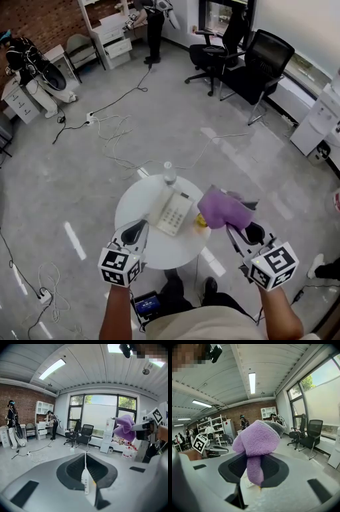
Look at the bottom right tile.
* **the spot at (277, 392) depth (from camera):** 2.642 m
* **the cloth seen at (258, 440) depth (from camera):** 0.082 m
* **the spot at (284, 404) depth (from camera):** 2.494 m
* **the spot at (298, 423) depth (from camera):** 2.148 m
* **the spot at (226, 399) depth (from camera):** 2.697 m
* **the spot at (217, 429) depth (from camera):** 3.075 m
